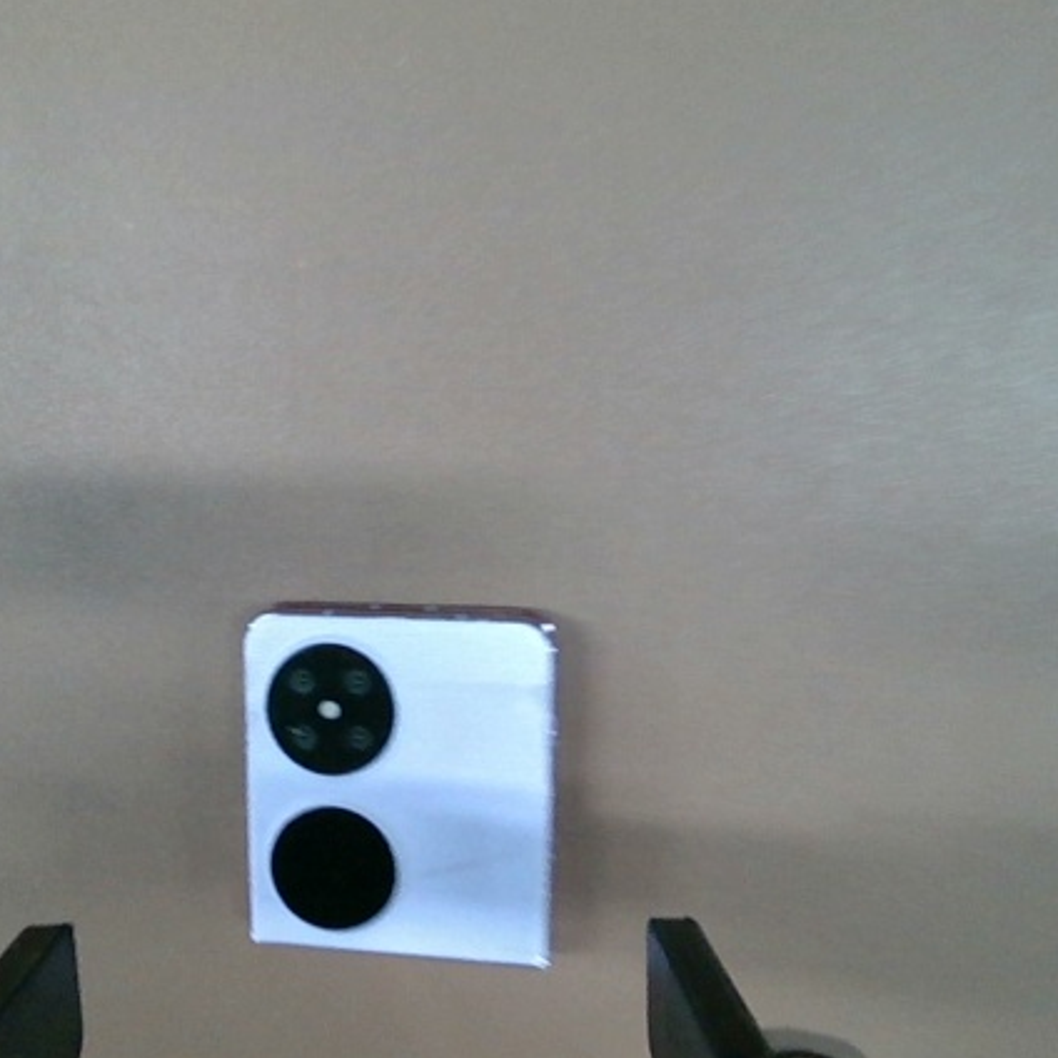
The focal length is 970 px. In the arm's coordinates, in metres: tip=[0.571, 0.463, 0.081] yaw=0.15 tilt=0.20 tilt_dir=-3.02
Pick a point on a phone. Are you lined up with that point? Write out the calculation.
Phone: pixel (405, 789)
Where the gripper would land: (433, 813)
Gap right in the image ≈ -0.006 m
Gap up in the image ≈ 0.006 m
Image right, in the arm's axes = (cos(yaw), sin(yaw)) = (cos(0.15), sin(0.15)) = (0.989, 0.149)
Image up, in the arm's axes = (-sin(yaw), cos(yaw)) = (-0.149, 0.989)
Move = gap right × image right + gap up × image up = -0.006 × (0.989, 0.149) + 0.006 × (-0.149, 0.989) = (-0.007, 0.005) m
New position = tip + move = (0.571, 0.463) + (-0.007, 0.005) = (0.564, 0.468) m
Length of the move = √((-0.007)² + 0.005²) = 0.009 m
Lined up (within 0.02 m)? 0.009 < 0.02, so yes
